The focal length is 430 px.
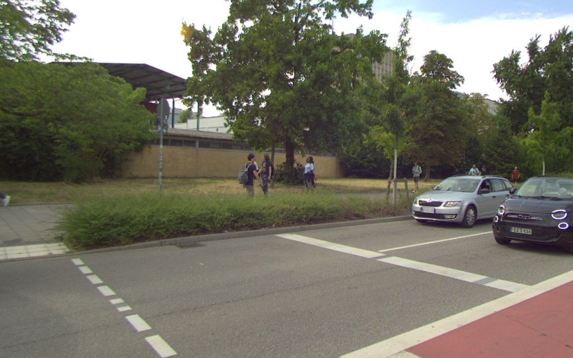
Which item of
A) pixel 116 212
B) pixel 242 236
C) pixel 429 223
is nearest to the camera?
pixel 116 212

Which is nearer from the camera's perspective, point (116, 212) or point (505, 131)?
point (116, 212)

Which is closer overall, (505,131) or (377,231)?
(377,231)

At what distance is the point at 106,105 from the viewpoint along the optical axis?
49.7 ft

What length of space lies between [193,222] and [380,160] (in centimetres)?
3512

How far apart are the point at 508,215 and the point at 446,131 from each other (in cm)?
2791

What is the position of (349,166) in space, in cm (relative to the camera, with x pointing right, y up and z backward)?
(616, 115, -4154)

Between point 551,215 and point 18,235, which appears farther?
point 18,235

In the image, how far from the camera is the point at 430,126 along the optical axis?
33.9 meters

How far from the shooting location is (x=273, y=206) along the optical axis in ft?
35.7

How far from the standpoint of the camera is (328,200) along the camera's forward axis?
473 inches

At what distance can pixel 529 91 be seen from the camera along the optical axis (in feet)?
163

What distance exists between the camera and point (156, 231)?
909 centimetres

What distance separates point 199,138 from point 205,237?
22755mm

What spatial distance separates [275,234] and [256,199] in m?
1.41

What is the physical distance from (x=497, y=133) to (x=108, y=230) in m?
44.7

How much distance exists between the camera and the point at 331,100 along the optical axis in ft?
63.7

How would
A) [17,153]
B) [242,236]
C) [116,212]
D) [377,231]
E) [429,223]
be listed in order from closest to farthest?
[116,212]
[242,236]
[377,231]
[429,223]
[17,153]

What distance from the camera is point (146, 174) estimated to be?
1134 inches

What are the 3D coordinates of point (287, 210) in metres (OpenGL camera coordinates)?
(0.06, -0.78, -11.04)

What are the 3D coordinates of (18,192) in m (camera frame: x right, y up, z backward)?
(-8.99, -0.41, -15.54)

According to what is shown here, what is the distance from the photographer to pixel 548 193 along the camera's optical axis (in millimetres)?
8533

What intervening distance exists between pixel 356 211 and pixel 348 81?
8.38m
